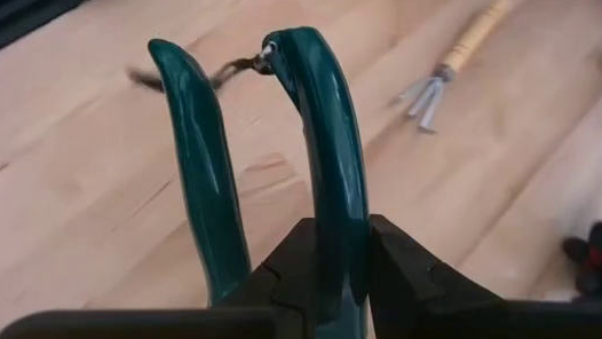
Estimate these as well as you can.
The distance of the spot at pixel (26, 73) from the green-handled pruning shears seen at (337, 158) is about 9.0 inches.
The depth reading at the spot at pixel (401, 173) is 12.0 inches.
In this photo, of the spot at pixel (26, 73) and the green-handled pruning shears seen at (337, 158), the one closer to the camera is the green-handled pruning shears seen at (337, 158).
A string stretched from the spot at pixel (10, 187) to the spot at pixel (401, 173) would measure 10.6 inches.
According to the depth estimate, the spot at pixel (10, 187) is 8.6 inches from the camera.
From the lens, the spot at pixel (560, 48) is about 14.9 inches away.
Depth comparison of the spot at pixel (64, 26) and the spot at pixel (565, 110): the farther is the spot at pixel (565, 110).
